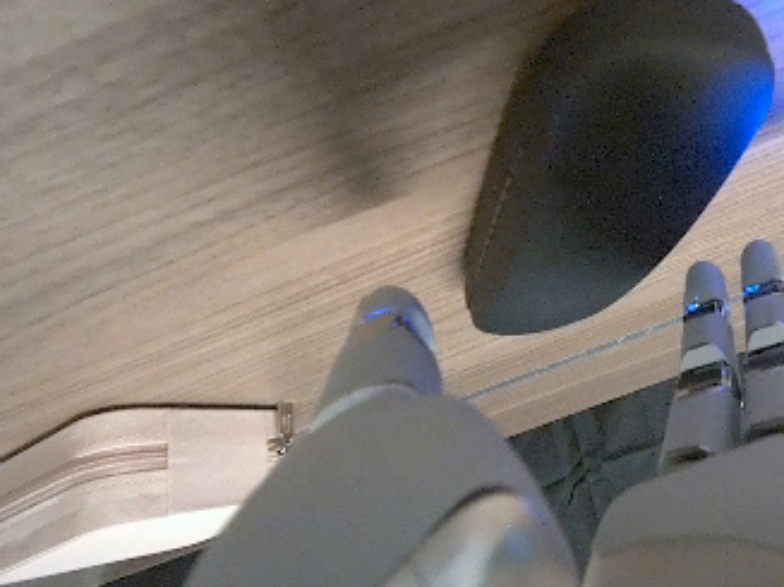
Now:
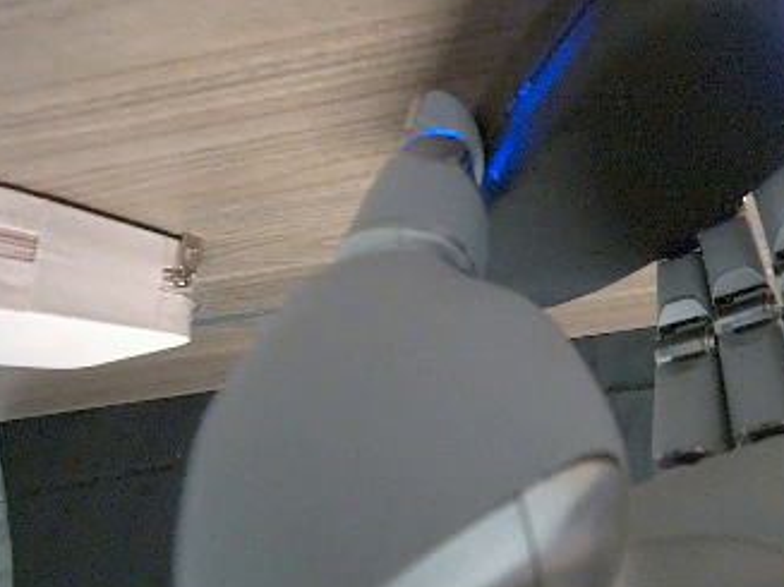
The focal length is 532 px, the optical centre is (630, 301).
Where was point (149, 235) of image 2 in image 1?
[252, 414]
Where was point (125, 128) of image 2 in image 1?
[237, 340]
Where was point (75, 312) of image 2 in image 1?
[205, 504]
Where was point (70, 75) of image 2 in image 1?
[197, 316]
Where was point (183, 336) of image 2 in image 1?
hidden
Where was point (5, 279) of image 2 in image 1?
[149, 491]
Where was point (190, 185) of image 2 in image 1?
[286, 367]
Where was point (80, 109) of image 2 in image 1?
[202, 337]
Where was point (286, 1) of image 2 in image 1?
[376, 222]
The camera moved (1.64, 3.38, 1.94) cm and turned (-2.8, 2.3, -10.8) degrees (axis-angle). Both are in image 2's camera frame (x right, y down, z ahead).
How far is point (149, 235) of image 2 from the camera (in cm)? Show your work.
In image 1: (252, 414)
Lens distortion: small, but non-square pixels can throw off triangulation
Estimated depth ≈ 27.4 cm
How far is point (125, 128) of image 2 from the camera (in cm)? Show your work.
In image 1: (237, 340)
Lens distortion: small, but non-square pixels can throw off triangulation
Estimated depth ≈ 21.0 cm
